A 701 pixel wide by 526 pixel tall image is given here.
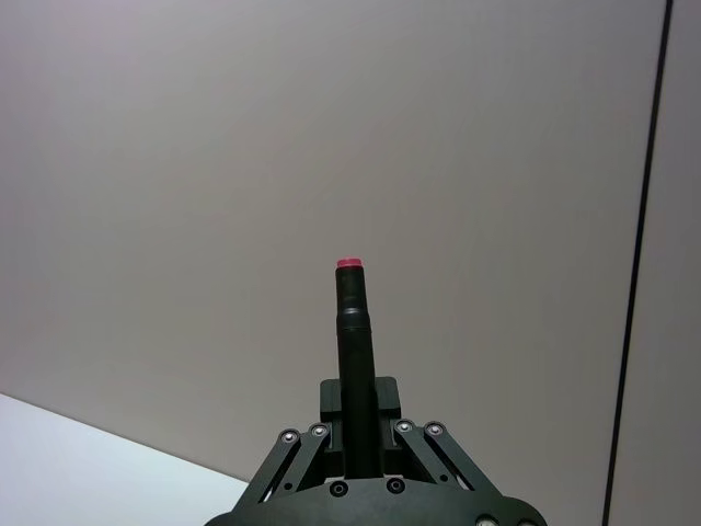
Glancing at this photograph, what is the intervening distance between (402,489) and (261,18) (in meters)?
0.432

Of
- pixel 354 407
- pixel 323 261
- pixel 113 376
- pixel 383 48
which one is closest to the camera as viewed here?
pixel 354 407

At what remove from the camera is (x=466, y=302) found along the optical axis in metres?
0.375

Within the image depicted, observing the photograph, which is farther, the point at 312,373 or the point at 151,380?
the point at 151,380

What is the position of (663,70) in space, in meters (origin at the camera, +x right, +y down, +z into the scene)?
(0.211, -0.130, 0.288)

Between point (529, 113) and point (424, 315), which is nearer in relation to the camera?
point (529, 113)

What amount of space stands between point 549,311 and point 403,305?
12.3 centimetres

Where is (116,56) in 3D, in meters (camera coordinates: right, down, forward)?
(-0.271, -0.241, 0.498)

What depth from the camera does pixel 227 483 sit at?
513 millimetres

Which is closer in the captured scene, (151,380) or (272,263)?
(272,263)

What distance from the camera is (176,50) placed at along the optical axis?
46.1 centimetres

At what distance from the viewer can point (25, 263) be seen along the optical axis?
64.5 centimetres

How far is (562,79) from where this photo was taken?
0.314 m

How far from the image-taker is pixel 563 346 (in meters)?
0.347

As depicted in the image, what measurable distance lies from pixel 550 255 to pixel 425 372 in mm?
152

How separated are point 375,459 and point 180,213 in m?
0.428

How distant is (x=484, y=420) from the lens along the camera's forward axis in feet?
1.263

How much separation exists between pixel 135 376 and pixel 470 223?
48.7 cm

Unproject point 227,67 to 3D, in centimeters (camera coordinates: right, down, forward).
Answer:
(-12.4, -20.0, 43.8)

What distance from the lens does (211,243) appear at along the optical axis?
48.6 centimetres

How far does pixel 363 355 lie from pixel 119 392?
0.573 m

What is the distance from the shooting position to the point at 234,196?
0.461 m

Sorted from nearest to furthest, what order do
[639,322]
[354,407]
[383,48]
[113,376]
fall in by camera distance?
[354,407] → [639,322] → [383,48] → [113,376]
